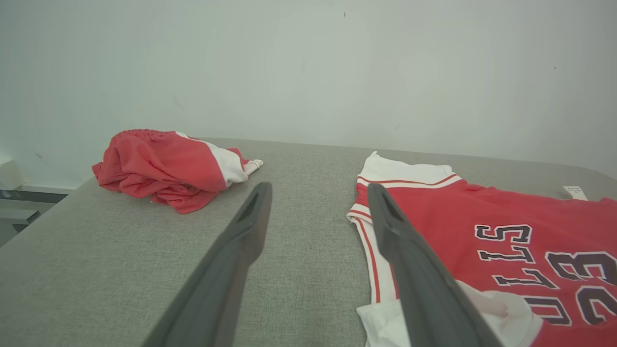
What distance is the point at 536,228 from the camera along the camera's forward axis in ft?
0.888

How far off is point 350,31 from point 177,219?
0.536 m

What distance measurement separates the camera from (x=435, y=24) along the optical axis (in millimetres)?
550

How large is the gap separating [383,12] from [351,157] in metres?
0.364

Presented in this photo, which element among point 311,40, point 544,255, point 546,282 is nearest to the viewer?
point 546,282

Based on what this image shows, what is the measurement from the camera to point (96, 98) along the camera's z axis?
623 millimetres

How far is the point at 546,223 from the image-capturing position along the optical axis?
0.281 metres

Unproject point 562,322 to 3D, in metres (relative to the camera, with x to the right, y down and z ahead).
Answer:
(0.225, 0.132, 0.190)

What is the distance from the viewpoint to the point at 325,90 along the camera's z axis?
61.5 centimetres

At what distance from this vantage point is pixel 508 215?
0.953 ft

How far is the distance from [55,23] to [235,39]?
437mm

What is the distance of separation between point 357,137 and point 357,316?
540mm

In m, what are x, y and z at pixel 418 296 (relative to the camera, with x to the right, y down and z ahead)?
(0.030, 0.034, 0.064)

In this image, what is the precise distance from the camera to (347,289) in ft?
0.685

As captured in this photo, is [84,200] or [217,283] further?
[84,200]

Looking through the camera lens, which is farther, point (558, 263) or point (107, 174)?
point (107, 174)

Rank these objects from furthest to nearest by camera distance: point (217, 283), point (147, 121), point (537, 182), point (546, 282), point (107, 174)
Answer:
point (147, 121) > point (537, 182) > point (107, 174) > point (546, 282) > point (217, 283)

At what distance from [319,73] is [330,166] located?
0.315 m

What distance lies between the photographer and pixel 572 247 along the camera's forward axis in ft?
0.822

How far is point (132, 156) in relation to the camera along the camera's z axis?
0.268 m

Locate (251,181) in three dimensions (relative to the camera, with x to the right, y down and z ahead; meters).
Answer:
(-0.081, 0.011, 0.339)

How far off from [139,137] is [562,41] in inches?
37.08

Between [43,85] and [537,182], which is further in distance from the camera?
[43,85]
